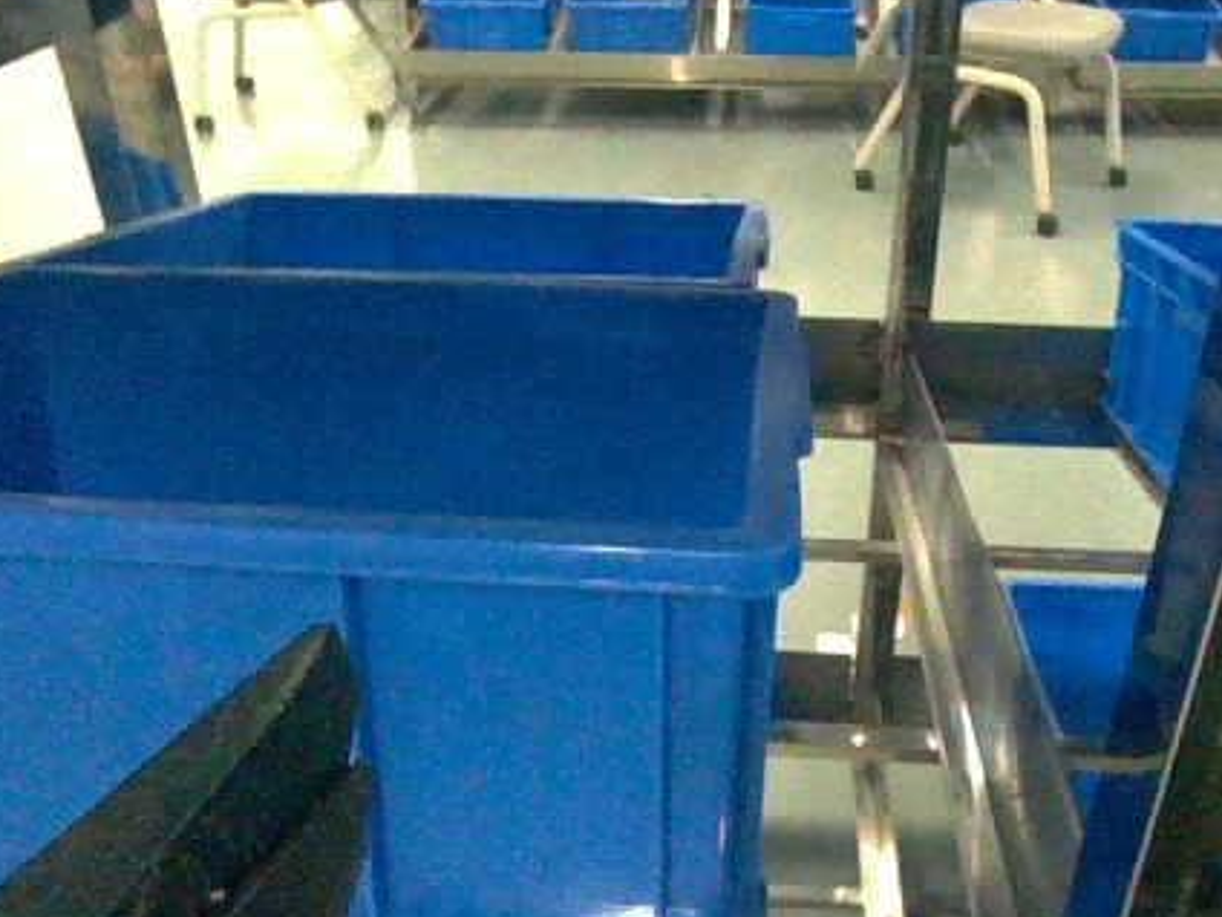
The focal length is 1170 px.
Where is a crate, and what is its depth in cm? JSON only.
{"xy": [540, 235], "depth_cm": 102.1}
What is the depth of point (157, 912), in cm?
7.1
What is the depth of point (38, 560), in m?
0.363
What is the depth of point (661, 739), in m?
0.375
